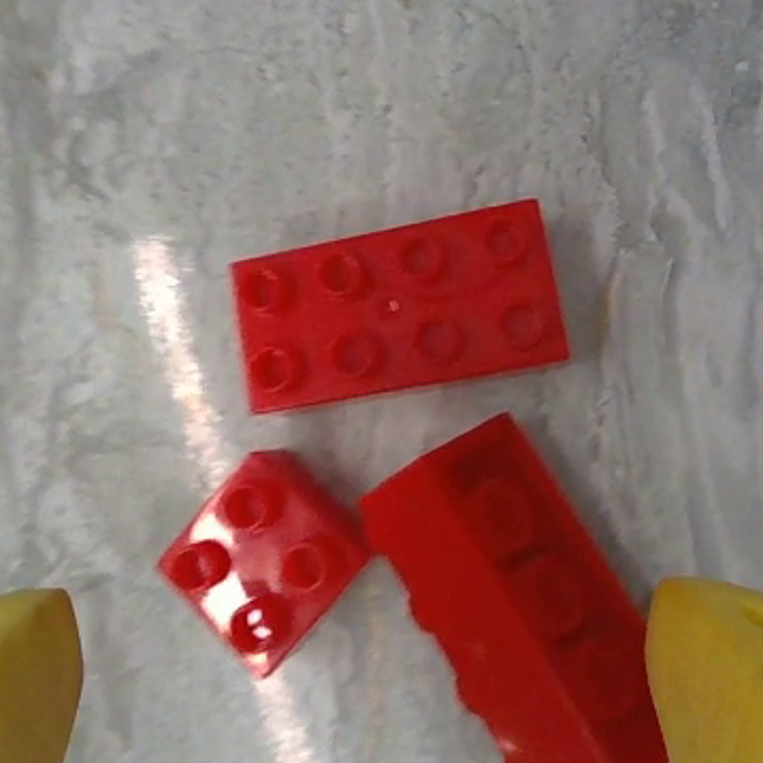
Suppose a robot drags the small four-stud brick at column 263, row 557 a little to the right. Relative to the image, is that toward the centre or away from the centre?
toward the centre

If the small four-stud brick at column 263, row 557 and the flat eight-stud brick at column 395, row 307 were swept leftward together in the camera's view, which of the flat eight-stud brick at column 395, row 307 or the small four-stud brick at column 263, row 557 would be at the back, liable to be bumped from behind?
the flat eight-stud brick

